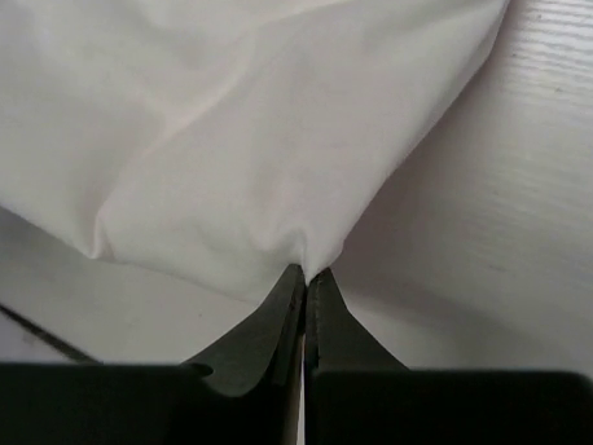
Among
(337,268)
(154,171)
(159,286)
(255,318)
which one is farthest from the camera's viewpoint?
(159,286)

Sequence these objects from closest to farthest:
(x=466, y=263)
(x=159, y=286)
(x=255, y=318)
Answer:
1. (x=255, y=318)
2. (x=466, y=263)
3. (x=159, y=286)

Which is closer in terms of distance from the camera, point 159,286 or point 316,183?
point 316,183

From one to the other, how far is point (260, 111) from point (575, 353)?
0.546 feet

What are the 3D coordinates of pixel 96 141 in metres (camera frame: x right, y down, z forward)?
(-0.085, -0.034, 0.221)

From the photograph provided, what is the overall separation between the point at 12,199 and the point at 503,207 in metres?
0.20

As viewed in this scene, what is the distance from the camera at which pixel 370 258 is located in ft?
0.81

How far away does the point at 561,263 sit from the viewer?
0.21 metres

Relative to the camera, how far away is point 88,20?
24.4 cm

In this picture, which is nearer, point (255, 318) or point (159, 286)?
point (255, 318)

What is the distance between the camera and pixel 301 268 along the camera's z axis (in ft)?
0.46

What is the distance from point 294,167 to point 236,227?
0.098 ft

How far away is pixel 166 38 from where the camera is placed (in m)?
0.23

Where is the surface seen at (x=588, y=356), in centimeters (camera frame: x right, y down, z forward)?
(12.4, 5.7, 20.7)

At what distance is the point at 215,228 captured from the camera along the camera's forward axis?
178 mm

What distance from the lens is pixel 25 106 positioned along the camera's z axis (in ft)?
0.76

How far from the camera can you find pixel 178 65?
22.7 cm

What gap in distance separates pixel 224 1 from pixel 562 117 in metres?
0.15

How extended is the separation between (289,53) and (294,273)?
10.5 cm

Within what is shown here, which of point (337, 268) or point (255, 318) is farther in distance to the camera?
point (337, 268)

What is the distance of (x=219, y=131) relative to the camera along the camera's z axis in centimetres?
19.8

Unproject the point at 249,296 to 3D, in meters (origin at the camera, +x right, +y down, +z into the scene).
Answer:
(-0.016, 0.026, 0.181)

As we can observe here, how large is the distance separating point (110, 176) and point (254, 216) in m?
0.07
